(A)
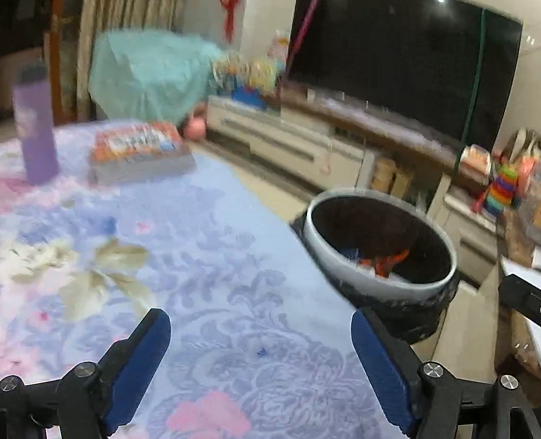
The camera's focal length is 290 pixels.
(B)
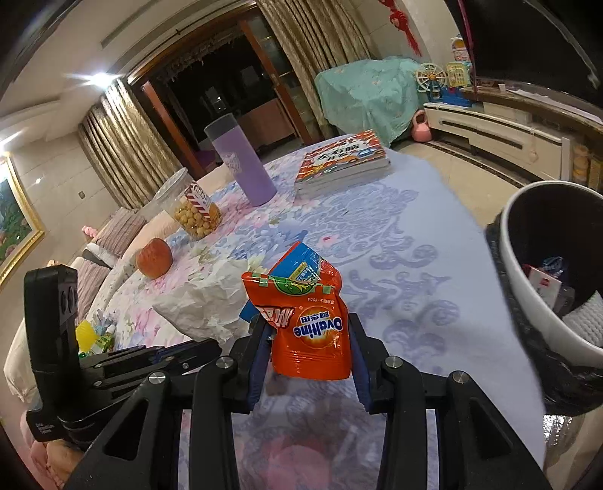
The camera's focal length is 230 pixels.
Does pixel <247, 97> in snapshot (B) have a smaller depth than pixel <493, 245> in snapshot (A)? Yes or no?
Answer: no
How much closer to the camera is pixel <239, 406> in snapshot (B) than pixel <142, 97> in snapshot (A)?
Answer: 150.5 centimeters
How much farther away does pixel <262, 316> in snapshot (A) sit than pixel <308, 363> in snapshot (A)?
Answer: 3.4 centimeters
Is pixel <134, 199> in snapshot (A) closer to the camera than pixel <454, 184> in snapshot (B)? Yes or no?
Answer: yes
